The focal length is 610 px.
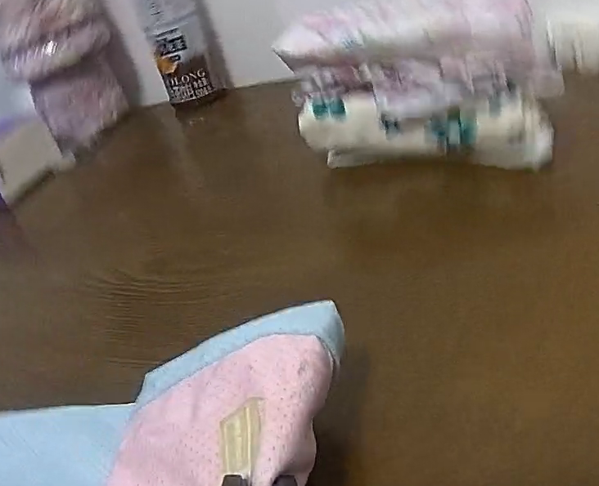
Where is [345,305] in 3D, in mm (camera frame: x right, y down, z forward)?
(23, 31, 307)

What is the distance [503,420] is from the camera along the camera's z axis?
0.222 metres

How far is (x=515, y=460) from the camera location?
0.673ft

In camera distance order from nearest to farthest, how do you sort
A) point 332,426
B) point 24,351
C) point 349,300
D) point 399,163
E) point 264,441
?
point 264,441
point 332,426
point 349,300
point 24,351
point 399,163

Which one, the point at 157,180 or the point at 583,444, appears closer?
the point at 583,444

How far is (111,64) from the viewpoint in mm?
747

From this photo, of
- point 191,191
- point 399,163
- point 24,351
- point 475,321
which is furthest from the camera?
point 191,191

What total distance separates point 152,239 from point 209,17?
361 mm

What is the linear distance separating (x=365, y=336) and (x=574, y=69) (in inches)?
15.35

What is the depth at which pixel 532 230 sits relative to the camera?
0.324 meters

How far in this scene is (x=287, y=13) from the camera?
64.4 centimetres

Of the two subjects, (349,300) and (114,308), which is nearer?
(349,300)

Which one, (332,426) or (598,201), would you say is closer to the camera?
(332,426)

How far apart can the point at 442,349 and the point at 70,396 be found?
191mm

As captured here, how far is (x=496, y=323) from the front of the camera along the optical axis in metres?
0.269

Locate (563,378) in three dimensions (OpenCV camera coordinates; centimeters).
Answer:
(11.0, 5.2, 23.2)

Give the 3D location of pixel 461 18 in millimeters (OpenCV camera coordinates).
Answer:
(102, -144, 360)

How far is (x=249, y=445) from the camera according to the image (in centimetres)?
15.4

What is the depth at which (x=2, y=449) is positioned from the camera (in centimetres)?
26.6

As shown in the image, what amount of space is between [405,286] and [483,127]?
5.58 inches

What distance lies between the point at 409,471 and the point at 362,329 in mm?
88

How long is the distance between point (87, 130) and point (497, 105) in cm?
48.0

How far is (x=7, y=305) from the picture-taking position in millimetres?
407
